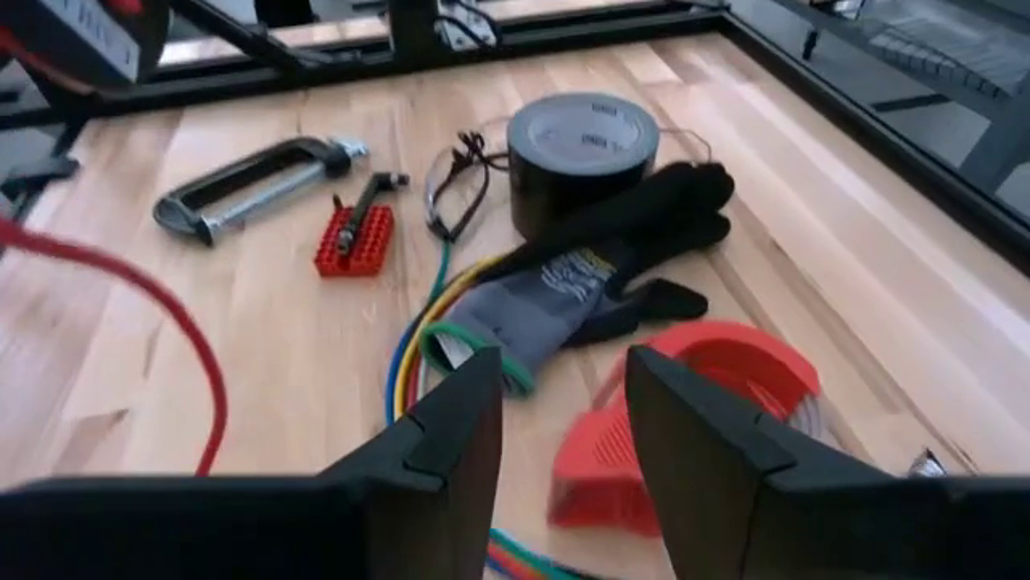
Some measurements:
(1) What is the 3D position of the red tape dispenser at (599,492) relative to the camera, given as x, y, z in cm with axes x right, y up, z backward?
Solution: 3.8, -9.0, -22.7
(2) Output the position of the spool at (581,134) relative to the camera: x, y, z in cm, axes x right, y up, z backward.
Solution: 5.3, 11.8, -40.8
